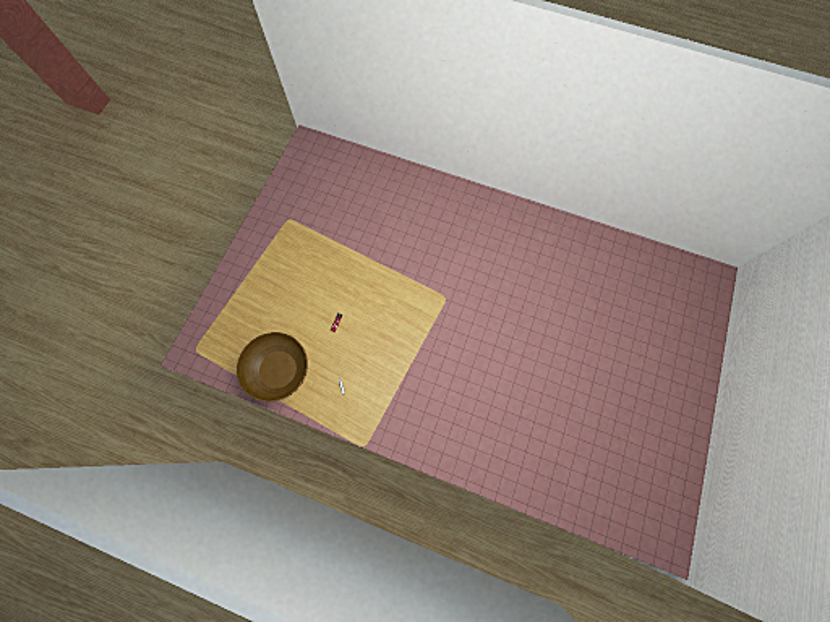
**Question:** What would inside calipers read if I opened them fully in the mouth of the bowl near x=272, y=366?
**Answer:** Around 6.3 in.

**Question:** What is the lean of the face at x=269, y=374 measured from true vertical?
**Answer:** Around 89°.

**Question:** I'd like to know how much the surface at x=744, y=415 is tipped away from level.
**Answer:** Around 90°.

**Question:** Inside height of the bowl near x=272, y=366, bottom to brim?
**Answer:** Around 1.8 in.

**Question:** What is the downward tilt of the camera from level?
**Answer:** Around 72°.

